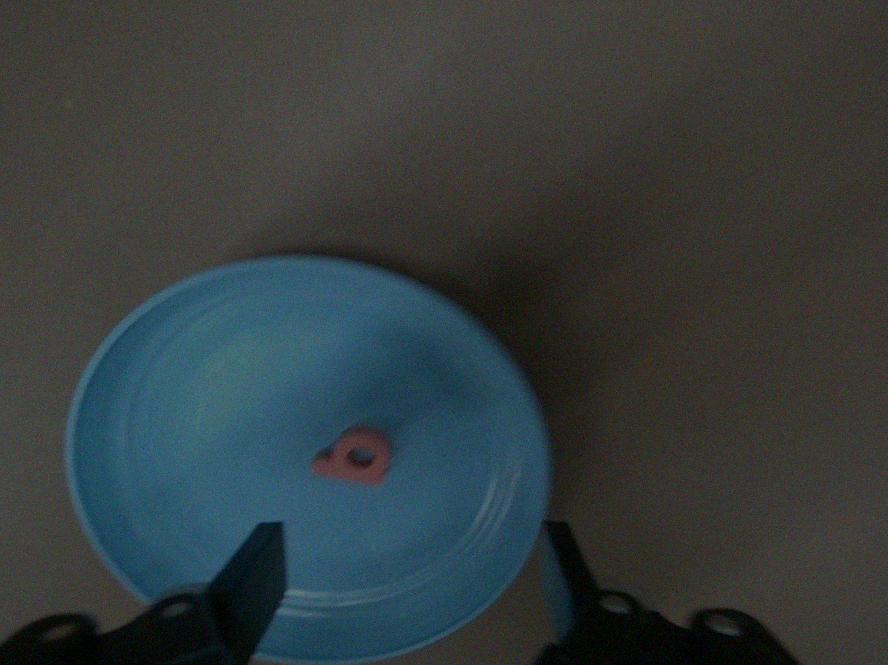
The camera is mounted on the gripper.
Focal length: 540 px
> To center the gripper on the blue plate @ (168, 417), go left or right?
Left.
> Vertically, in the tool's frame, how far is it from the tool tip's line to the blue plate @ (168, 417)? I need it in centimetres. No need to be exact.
Up by 2 cm.
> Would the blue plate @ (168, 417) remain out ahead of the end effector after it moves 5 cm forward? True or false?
True.
